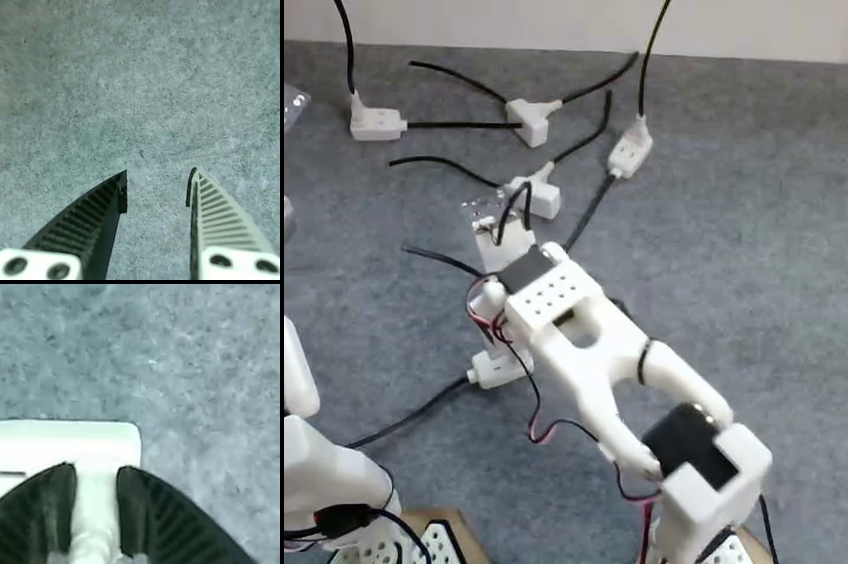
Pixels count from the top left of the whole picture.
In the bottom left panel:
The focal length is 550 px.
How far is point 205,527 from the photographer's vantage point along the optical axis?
0.110 meters

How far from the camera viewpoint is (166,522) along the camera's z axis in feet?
0.375

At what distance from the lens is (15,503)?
0.114 m

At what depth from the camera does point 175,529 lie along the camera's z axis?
0.111m

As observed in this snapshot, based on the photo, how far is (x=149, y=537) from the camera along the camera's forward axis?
0.112 m

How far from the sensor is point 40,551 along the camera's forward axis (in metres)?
0.109

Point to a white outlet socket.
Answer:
[38, 456]

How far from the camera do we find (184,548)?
4.15 inches

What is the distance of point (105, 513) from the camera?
127mm

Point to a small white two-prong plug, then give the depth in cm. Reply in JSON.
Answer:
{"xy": [90, 530], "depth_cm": 12.1}
